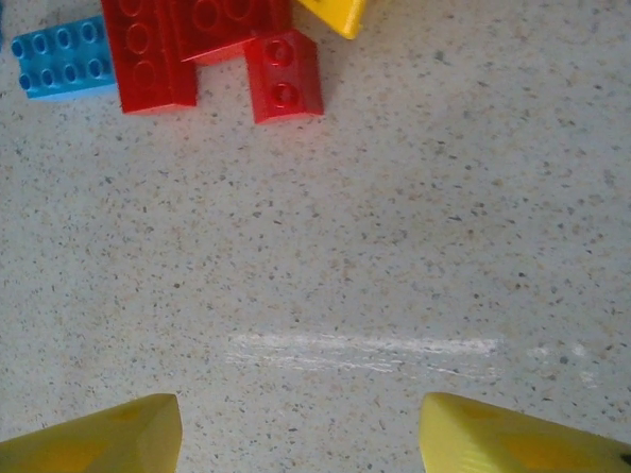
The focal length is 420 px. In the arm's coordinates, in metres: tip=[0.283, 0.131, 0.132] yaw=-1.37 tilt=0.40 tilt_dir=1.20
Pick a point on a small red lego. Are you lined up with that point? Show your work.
Small red lego: at (283, 64)
Going straight down, the gripper lands at: (381, 272)
Gap right in the image ≈ -0.038 m
Gap up in the image ≈ 0.091 m
Image right, in the arm's axes = (cos(yaw), sin(yaw)) = (cos(-1.37), sin(-1.37)) = (0.199, -0.980)
Image up, in the arm's axes = (-sin(yaw), cos(yaw)) = (0.980, 0.199)
Move = gap right * image right + gap up * image up = -0.038 * (0.199, -0.980) + 0.091 * (0.980, 0.199) = (0.082, 0.055) m
New position = tip + move = (0.283, 0.131) + (0.082, 0.055) = (0.365, 0.186) m
Distance to move = sqrt(0.082^2 + 0.055^2) = 0.099 m
Lined up (within 0.02 m)? 0.099 >= 0.02, so no
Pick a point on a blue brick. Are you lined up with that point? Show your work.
Blue brick: at (65, 58)
Going straight down, the gripper lands at: (381, 272)
Gap right in the image ≈ -0.159 m
Gap up in the image ≈ 0.107 m
Image right, in the arm's axes = (cos(yaw), sin(yaw)) = (cos(-1.37), sin(-1.37)) = (0.199, -0.980)
Image up, in the arm's axes = (-sin(yaw), cos(yaw)) = (0.980, 0.199)
Move = gap right * image right + gap up * image up = -0.159 * (0.199, -0.980) + 0.107 * (0.980, 0.199) = (0.073, 0.177) m
New position = tip + move = (0.283, 0.131) + (0.073, 0.177) = (0.356, 0.308) m
Distance to move = sqrt(0.073^2 + 0.177^2) = 0.191 m
Lined up (within 0.02 m)? 0.191 >= 0.02, so no
